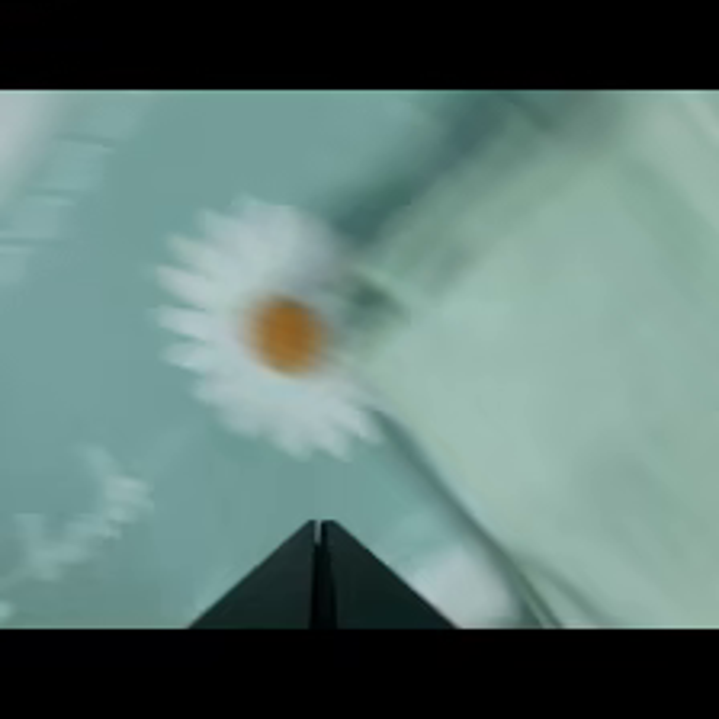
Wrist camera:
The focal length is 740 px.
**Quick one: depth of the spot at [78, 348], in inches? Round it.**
16 inches

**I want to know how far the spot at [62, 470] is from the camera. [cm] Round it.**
43 centimeters

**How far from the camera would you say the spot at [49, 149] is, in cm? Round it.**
37 centimeters

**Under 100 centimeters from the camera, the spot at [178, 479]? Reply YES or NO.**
YES

